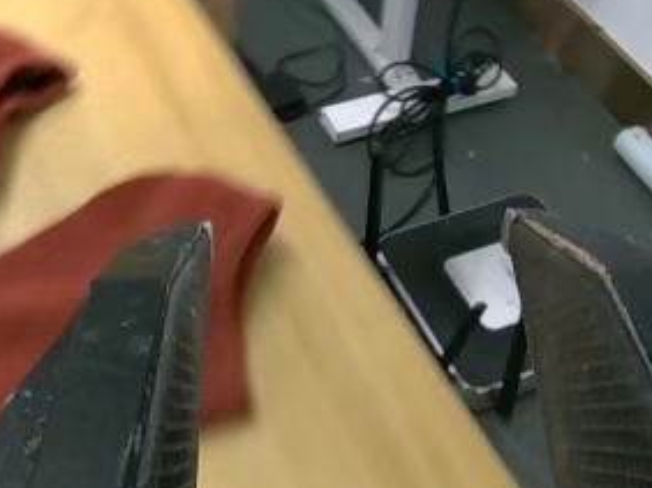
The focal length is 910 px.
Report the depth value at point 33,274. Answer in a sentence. Measured from the camera, point 33,274 is 28.5 cm away.
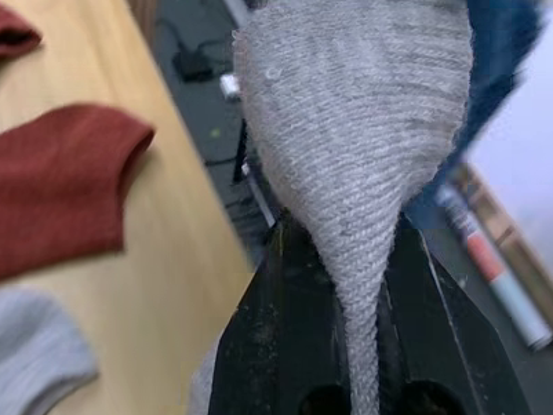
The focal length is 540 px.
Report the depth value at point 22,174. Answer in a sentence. Measured from the camera, point 22,174 is 27.5 cm away.
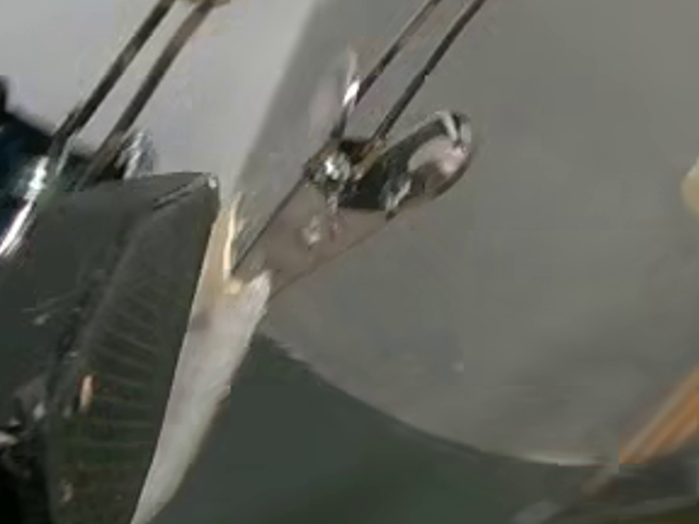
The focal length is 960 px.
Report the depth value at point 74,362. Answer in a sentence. Measured from the camera, point 74,362 is 6.9 cm away.
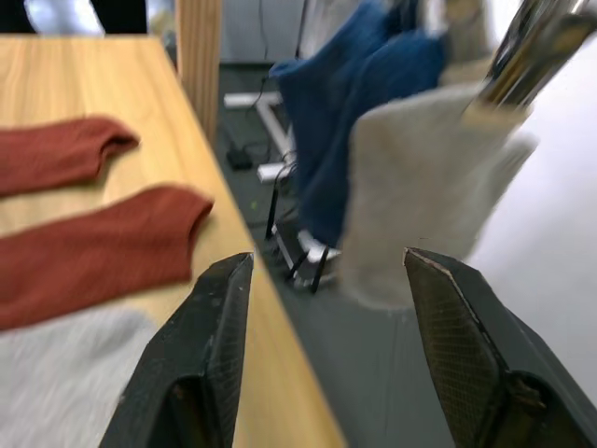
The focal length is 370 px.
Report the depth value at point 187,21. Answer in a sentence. Measured from the camera, point 187,21 is 39.3 cm away.
